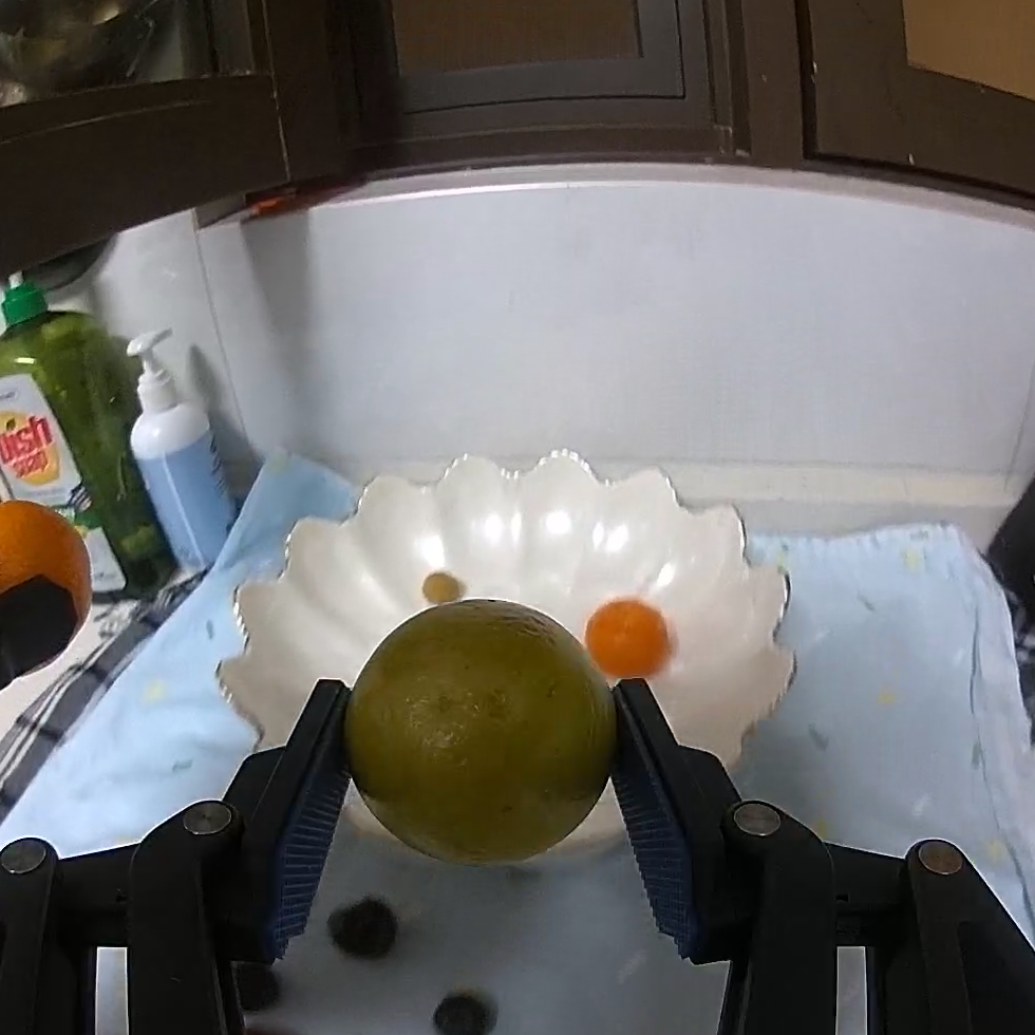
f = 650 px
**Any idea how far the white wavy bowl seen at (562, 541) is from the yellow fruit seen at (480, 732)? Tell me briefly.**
About 33.4 centimeters, straight-line.

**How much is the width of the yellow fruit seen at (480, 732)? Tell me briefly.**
Something like 4.4 centimeters.

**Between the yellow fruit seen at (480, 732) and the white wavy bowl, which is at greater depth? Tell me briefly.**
The farther one is the white wavy bowl.

